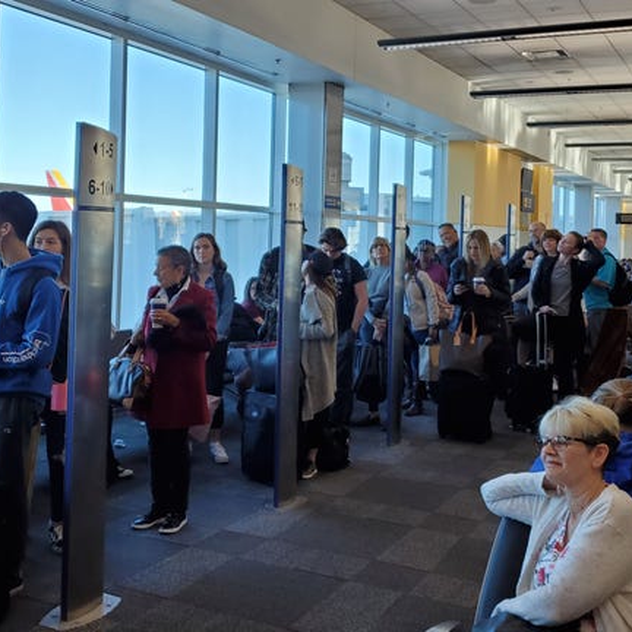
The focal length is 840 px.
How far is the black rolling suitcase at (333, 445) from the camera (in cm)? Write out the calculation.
Endpoints: (333, 424), (333, 472)
True size: about 30.3 cm
Size in pixels = 472 - 424 = 48 px
Distance from the camera = focal length * true size / size in pixels = 840 * 30.3 / 48 = 530.2 cm
